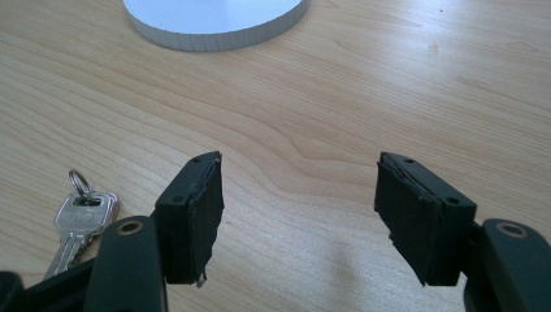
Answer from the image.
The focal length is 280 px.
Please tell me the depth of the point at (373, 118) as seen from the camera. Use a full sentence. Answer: The z-distance from the camera to the point at (373, 118) is 7.1 inches.
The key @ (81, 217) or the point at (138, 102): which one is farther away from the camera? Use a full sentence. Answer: When the key @ (81, 217) and the point at (138, 102) are compared by camera distance, the farther is the point at (138, 102).
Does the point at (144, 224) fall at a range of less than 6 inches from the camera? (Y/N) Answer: Y
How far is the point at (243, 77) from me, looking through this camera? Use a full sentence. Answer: In camera coordinates, the point at (243, 77) has a depth of 8.0 inches.
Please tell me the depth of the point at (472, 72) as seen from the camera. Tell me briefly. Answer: The depth at the point at (472, 72) is 7.9 inches.
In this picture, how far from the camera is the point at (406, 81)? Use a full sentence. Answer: From the viewpoint of this photo, the point at (406, 81) is 7.8 inches away.
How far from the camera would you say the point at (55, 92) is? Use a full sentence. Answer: The z-distance from the camera to the point at (55, 92) is 7.9 inches.
